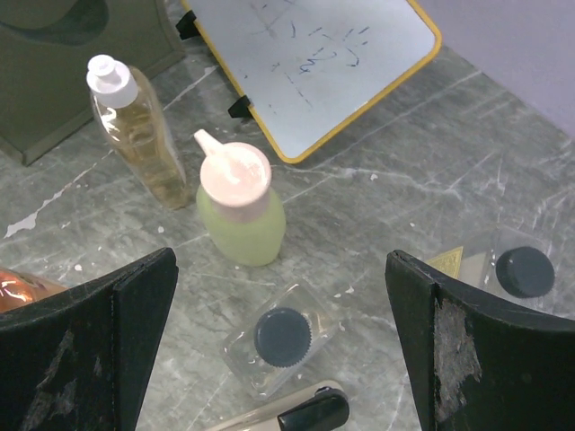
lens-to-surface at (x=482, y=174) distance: 18.5 in
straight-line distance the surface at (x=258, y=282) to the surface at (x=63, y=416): 12.7 in
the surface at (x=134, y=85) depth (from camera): 10.5 in
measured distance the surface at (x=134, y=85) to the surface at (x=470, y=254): 11.8 in
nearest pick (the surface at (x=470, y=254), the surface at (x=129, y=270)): The surface at (x=129, y=270)
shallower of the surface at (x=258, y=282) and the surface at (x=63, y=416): The surface at (x=63, y=416)
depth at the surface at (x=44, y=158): 16.4 in
